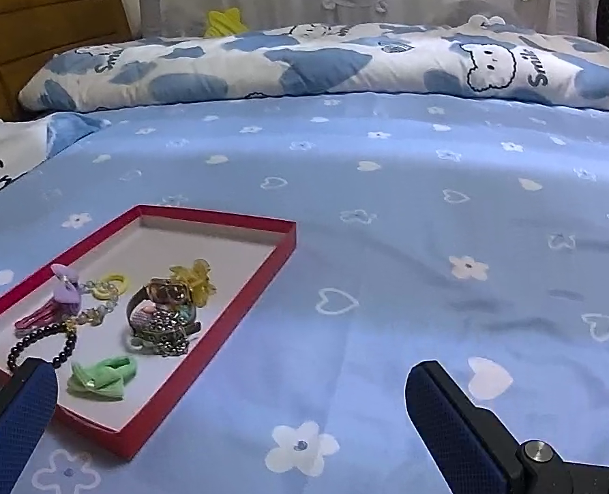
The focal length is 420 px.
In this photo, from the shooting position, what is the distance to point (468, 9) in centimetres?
139.8

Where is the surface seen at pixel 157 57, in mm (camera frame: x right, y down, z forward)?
(-416, -567, 1103)

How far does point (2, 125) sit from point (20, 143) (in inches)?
11.61

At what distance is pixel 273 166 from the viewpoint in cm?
62.5

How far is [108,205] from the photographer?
552mm

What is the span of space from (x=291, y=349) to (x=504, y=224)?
304 millimetres

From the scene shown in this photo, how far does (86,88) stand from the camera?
3.467 ft

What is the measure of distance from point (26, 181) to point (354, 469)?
29.56 inches

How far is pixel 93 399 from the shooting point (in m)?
0.254

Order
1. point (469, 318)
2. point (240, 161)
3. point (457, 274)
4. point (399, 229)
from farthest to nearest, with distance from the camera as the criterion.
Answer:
point (240, 161) > point (399, 229) > point (457, 274) > point (469, 318)

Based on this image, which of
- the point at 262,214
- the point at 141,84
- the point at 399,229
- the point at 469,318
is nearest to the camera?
the point at 469,318

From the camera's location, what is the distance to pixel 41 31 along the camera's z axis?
1.094m

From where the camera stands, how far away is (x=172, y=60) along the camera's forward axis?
3.506ft

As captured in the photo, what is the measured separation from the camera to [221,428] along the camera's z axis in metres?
0.244

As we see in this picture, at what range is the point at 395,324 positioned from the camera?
12.99 inches

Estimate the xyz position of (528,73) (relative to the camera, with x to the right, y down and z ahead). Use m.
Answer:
(0.619, -0.446, 0.944)

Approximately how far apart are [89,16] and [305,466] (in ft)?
5.663

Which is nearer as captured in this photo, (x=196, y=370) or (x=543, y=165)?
(x=196, y=370)

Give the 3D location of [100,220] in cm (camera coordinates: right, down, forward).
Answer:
(-27.0, -3.5, 51.3)

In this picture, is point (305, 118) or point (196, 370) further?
point (305, 118)

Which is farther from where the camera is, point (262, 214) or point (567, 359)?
point (262, 214)

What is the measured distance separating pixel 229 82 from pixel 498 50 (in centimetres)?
74.4

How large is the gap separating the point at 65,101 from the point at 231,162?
76.2 centimetres
